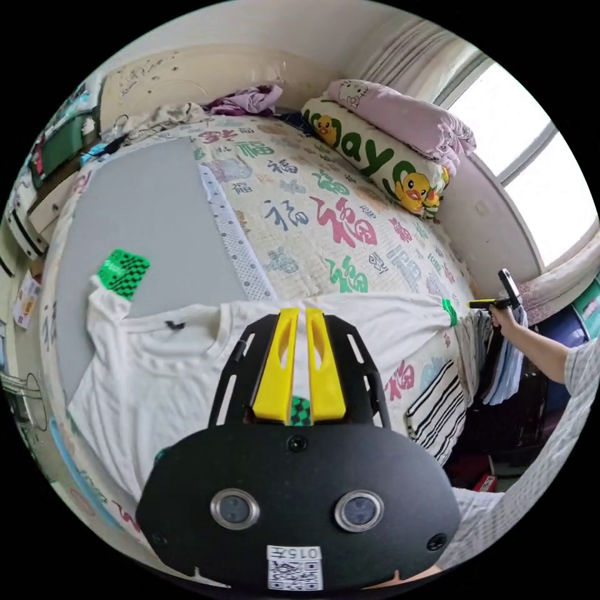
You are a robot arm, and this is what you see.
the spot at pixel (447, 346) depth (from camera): 453 millimeters
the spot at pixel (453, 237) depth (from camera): 896 millimeters
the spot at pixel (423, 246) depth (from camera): 649 millimeters
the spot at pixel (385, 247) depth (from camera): 505 millimeters
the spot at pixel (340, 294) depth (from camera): 365 millimeters
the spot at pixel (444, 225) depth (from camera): 919 millimeters
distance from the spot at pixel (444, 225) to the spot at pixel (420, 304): 967 millimeters
